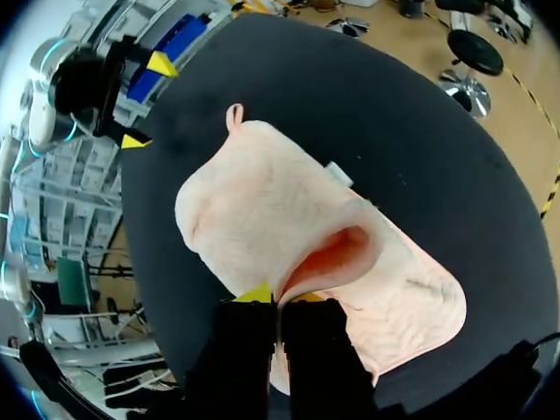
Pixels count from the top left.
From where this photo was taken, how far away is the spot at <217, 198> in cm? Round it. Just the number.
21
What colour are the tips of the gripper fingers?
The gripper fingertips are yellow.
Tell me how far into the scene the spot at <453, 246> sits, measured from the camera. Use cm. Round it. Just the number.
14
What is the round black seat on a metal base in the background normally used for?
Sitting on
Tell me the distance between the camera and the towel at <257, 208>. Use cm. Round it. Just the number.
21
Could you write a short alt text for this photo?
A robot gripper pinches a piece of soft fabric with a hanging loop on a work table.
